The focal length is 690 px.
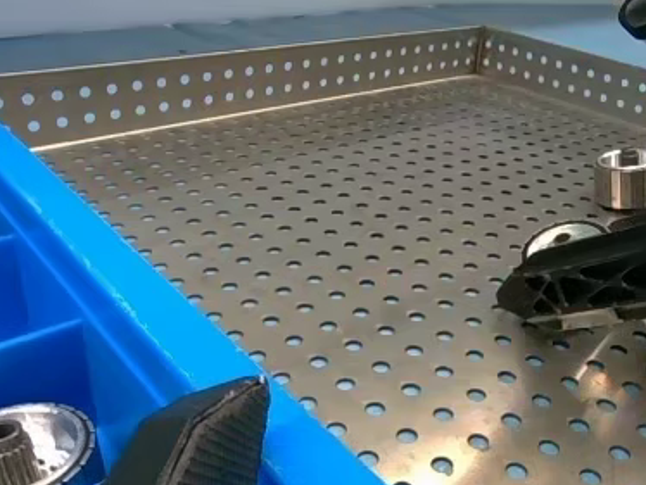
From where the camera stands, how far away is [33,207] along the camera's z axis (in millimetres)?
175

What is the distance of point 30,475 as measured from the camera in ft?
0.482

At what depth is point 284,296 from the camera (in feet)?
0.938

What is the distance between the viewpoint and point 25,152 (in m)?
0.205

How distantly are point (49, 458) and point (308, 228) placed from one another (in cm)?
20.3

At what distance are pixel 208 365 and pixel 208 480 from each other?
0.146ft

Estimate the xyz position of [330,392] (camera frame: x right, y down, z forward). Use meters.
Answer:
(0.003, 0.051, 0.229)

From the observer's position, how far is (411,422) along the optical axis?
21.6cm

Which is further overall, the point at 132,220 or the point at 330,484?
the point at 132,220

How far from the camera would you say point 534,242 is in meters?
0.286

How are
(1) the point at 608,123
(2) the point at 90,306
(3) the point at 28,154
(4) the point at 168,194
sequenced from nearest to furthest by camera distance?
(2) the point at 90,306 → (3) the point at 28,154 → (4) the point at 168,194 → (1) the point at 608,123

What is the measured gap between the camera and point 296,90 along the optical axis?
511mm

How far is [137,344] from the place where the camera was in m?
0.137

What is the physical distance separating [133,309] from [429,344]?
139mm

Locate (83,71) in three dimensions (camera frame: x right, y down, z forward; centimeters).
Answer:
(-13.7, -9.9, 42.5)

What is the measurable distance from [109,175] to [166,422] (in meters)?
0.328

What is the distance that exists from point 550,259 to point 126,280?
0.491ft

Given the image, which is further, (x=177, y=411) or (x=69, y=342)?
(x=69, y=342)

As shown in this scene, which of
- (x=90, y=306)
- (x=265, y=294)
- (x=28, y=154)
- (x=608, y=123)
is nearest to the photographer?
(x=90, y=306)

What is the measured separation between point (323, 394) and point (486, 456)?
0.190 ft

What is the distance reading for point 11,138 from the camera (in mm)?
215

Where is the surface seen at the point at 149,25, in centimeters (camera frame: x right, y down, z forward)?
(-16.8, -21.4, 71.5)

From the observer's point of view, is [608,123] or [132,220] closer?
[132,220]
